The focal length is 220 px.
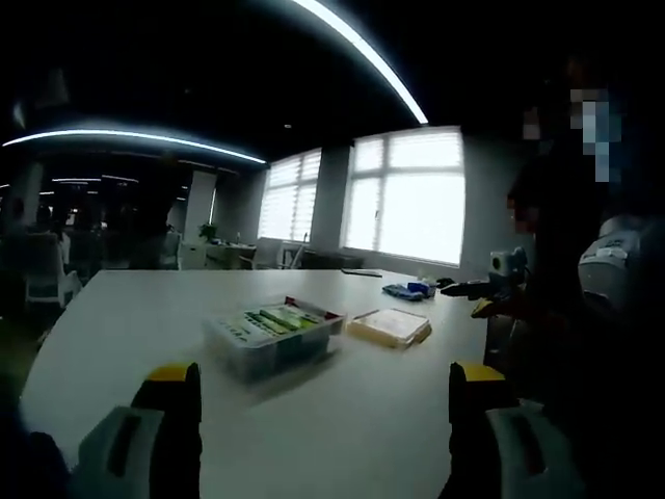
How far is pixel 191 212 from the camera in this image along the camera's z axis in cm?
492.6

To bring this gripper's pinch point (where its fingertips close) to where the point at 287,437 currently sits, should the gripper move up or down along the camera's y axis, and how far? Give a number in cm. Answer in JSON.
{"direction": "down", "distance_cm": 13.2}

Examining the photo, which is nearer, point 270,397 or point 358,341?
point 270,397

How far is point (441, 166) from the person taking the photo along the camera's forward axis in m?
2.238

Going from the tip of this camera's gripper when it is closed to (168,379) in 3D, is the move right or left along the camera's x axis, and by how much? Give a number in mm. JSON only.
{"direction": "left", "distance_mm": 68}

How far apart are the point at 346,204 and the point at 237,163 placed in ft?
11.475

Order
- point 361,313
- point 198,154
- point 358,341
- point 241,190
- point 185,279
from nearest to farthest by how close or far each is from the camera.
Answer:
1. point 358,341
2. point 361,313
3. point 185,279
4. point 198,154
5. point 241,190

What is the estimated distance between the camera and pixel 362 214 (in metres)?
3.038

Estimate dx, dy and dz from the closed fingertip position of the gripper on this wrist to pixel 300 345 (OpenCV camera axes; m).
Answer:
(-0.043, 0.080, 0.208)

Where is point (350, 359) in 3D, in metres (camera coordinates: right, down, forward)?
(0.038, 0.174, 0.376)

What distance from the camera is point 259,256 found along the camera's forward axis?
3.148 meters

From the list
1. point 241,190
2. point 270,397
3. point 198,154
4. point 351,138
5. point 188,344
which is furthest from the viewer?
point 241,190

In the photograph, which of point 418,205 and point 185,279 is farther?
point 418,205

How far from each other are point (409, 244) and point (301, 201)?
219.4cm

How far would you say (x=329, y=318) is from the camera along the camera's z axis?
409 mm

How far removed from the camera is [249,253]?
331.4cm

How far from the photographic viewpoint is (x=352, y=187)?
124.39 inches

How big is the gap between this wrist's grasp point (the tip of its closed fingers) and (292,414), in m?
0.163

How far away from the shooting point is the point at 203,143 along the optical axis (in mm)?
3411

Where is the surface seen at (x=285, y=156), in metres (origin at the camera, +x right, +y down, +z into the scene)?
(-0.958, -2.310, 4.291)

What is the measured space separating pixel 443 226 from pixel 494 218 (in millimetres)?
624

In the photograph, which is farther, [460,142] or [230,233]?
[230,233]

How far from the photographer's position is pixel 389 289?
104.8 cm

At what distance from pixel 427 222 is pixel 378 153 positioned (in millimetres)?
1277

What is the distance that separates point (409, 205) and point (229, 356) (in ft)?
8.779

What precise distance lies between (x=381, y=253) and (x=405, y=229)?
44.3 centimetres

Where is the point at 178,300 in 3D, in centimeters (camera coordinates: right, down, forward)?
(-42.8, 10.5, 51.0)
